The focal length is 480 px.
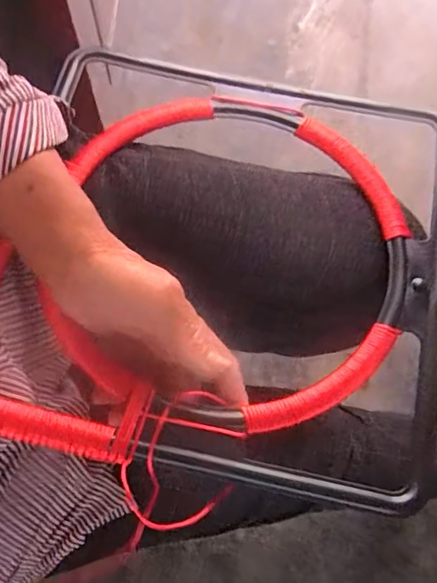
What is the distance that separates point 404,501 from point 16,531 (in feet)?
0.881

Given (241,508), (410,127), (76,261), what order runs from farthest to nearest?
(410,127) → (241,508) → (76,261)

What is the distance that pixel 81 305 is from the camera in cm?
30.5

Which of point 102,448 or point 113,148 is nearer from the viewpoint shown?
point 102,448

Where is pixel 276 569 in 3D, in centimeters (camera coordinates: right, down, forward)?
(8.5, 40.5, 66.5)

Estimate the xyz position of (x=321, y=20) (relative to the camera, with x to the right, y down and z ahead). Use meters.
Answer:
(0.188, -0.499, 0.975)

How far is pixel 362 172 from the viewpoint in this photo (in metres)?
0.398

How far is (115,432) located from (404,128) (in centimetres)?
66.5

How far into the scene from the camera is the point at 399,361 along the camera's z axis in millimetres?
781

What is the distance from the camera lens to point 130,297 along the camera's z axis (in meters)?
0.279

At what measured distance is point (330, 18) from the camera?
1012 mm

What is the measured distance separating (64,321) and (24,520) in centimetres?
14.9

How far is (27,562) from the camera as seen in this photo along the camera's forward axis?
0.333 m

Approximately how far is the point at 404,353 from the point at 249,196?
20.31 inches

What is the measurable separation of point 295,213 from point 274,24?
0.780 m

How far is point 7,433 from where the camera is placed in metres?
0.279

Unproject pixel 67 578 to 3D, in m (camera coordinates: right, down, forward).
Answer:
(-0.212, 0.402, 0.622)

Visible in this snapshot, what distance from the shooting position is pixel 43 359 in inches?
13.56

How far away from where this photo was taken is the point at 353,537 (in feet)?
2.278

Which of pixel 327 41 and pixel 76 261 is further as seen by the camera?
pixel 327 41

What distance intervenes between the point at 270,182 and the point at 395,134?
476 millimetres

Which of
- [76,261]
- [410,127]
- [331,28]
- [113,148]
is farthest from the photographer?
[331,28]

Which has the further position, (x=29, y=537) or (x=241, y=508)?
(x=241, y=508)
